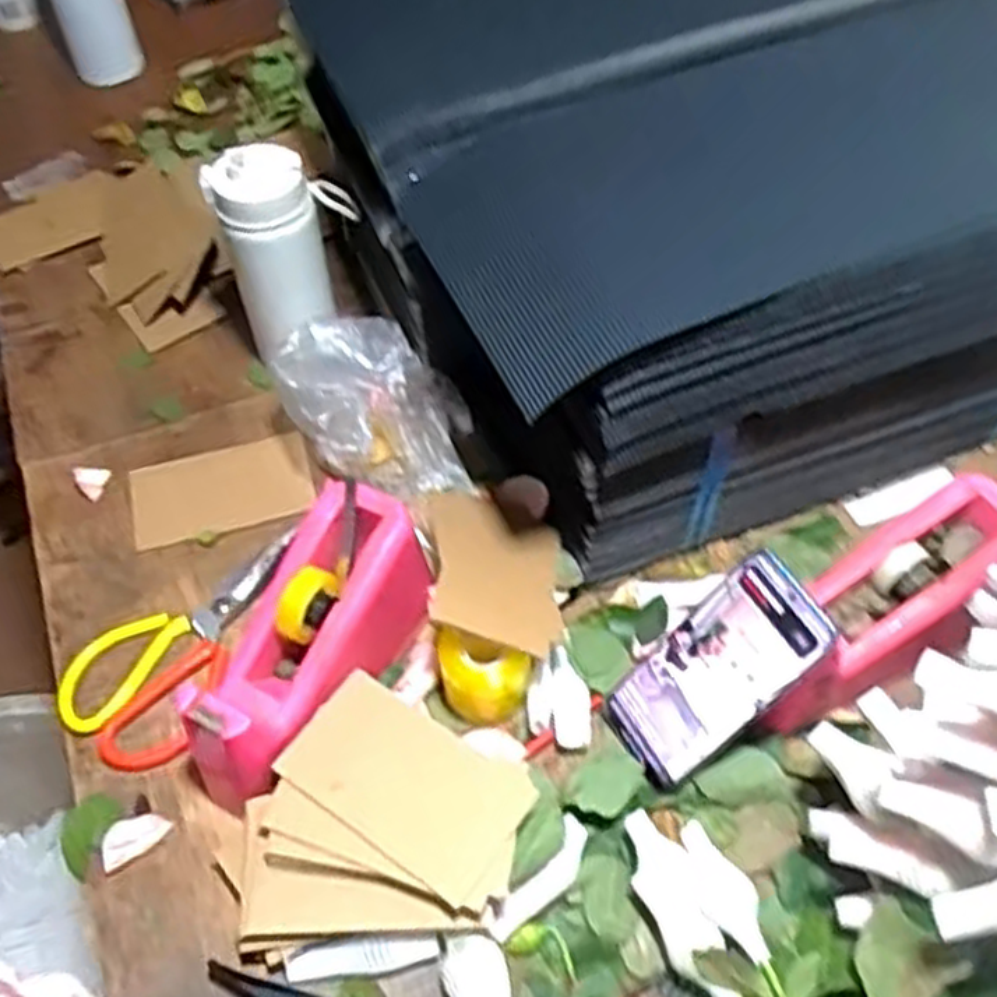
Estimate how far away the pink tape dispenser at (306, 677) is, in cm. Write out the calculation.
Edge pixels: (406, 506), (206, 790)
True size across the view ≈ 22.2 cm
Apparent size = √((406 - 206)² + (790 - 506)²) = 347 px
Focal length ≈ 1010 px
Distance = focal length · true size / apparent size = 1010 · 22.2 / 347 = 64.6 cm
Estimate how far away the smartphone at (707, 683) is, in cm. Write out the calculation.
Edge pixels: (629, 752), (805, 588)
True size across the view ≈ 14.7 cm
Apparent size = √((805 - 629)² + (752 - 588)²) = 241 px
Distance = focal length · true size / apparent size = 1010 · 14.7 / 241 = 61.6 cm
